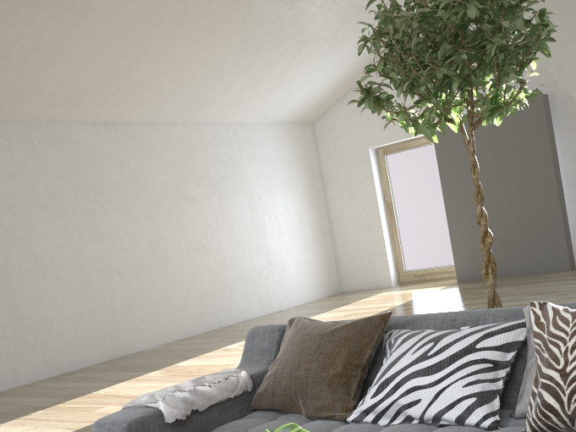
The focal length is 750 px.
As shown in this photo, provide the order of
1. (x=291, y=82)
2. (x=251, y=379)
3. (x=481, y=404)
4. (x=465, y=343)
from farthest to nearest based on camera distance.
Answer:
(x=291, y=82), (x=251, y=379), (x=465, y=343), (x=481, y=404)

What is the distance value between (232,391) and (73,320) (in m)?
6.03

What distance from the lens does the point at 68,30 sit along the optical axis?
23.8 ft

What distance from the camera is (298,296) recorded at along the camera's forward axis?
1130 centimetres

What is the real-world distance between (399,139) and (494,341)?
9.11m

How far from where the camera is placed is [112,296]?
8.81m

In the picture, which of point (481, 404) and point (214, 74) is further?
point (214, 74)

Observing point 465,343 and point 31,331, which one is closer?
point 465,343

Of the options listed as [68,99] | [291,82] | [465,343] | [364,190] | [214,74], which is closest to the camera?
[465,343]

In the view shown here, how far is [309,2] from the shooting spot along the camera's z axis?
8821mm

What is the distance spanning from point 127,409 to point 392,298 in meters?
7.49

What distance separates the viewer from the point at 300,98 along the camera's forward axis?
11.1 metres

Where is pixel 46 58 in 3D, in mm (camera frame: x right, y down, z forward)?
(-2357, -1522, 7500)

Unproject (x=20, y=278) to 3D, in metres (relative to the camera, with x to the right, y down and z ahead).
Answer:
(-2.82, 0.66, 7.98)

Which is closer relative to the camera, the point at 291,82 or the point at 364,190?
the point at 291,82

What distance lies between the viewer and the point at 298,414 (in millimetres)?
2642

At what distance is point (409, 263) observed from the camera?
37.7 ft

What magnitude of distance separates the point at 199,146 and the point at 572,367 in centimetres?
869

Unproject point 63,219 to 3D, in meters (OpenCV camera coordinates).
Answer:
(-2.51, 0.05, 8.49)

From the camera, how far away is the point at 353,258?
39.1 ft

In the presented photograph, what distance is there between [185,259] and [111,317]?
1380mm

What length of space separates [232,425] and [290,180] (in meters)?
9.01

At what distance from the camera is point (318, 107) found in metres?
11.7
